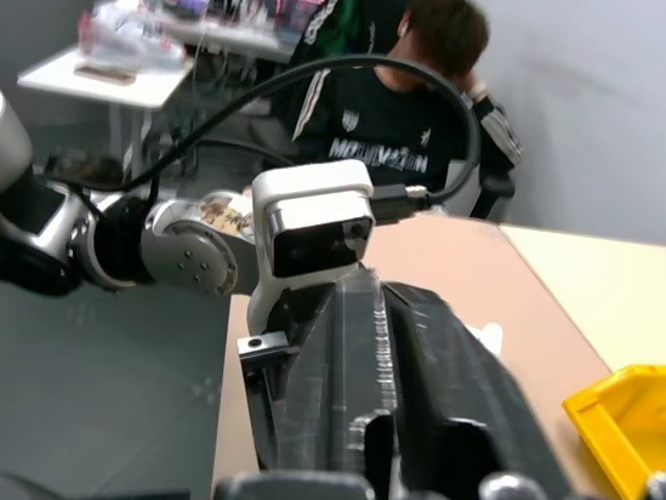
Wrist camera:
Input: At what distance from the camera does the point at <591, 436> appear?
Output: Around 35.1 centimeters.
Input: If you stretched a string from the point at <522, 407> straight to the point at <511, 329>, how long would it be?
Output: Around 48.7 centimeters.
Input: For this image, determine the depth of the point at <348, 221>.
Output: Around 18.8 centimeters.
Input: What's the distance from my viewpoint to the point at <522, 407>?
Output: Around 6.3 centimeters.
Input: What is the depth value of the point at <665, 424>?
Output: Around 40.2 centimeters.
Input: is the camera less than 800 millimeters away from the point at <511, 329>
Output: Yes.
